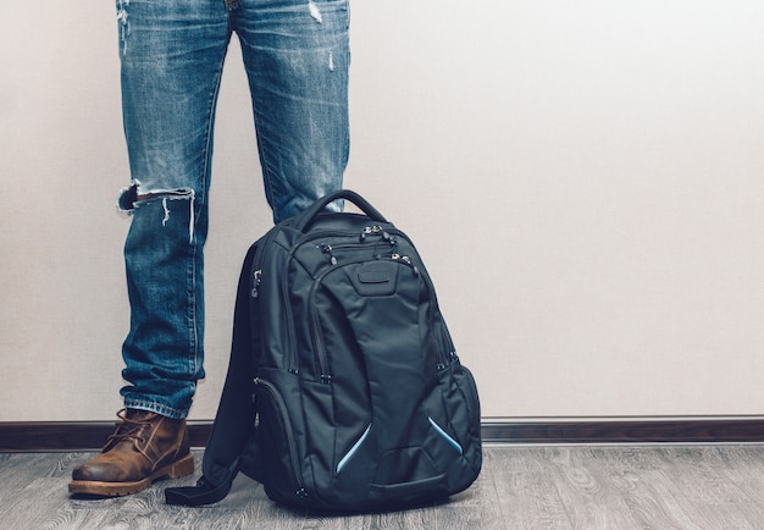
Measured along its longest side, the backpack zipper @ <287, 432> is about 0.18 m.
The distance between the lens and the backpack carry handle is 2.15 m.
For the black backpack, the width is 0.36 m.
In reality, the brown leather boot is 0.13 m wide.
